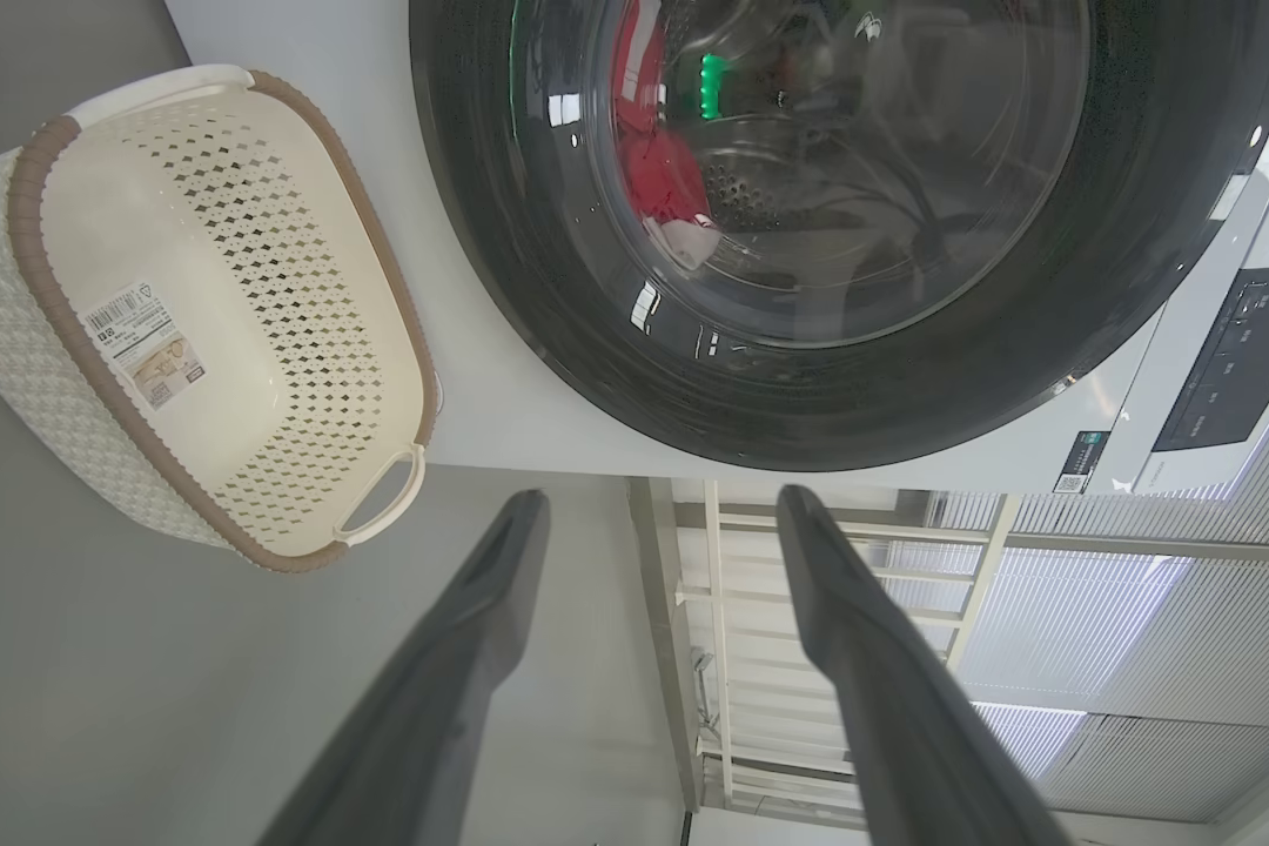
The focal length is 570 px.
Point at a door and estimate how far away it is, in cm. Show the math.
Location: (474, 176)
Endpoints: (457, 236), (1222, 236)
Span in pixels = 1222 − 457 = 765 px
True span ≈ 48.1 cm
Depth = focal length × true span ÷ span in pixels = 570 × 48.1 ÷ 765 = 35.8 cm
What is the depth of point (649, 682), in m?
1.97
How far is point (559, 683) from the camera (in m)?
1.24
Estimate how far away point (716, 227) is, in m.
0.48
